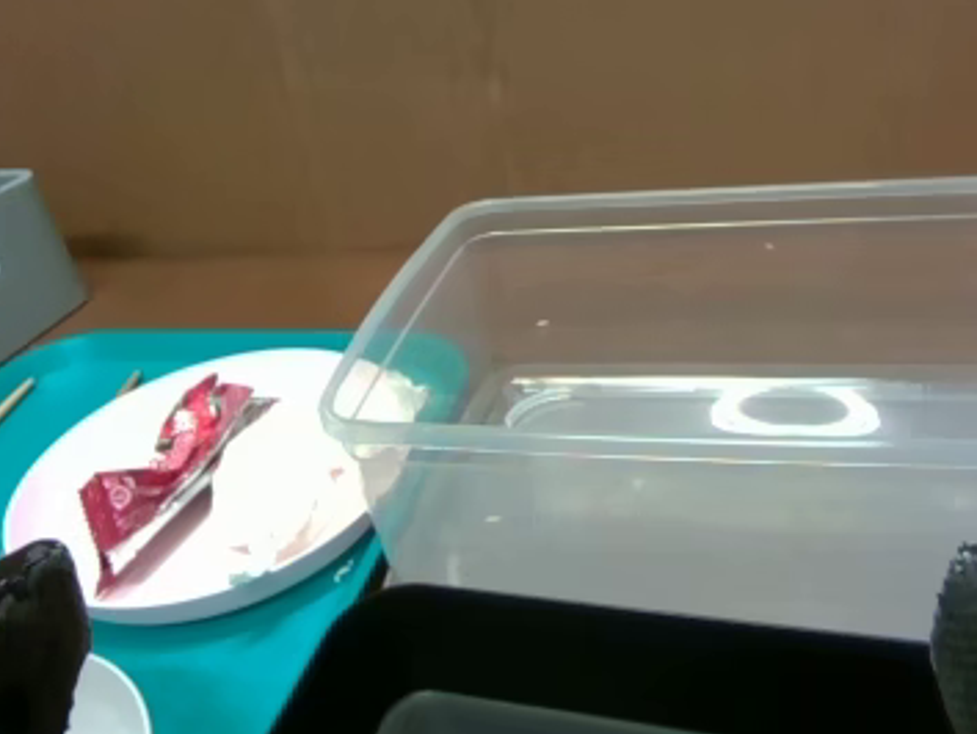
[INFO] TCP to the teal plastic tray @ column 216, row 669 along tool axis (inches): 6
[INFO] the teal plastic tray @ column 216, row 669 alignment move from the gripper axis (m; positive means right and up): [-0.11, -0.20]
